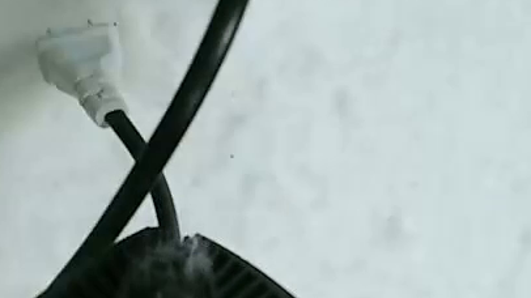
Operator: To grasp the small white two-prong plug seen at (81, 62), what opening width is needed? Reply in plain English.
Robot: I'd estimate 23 mm.
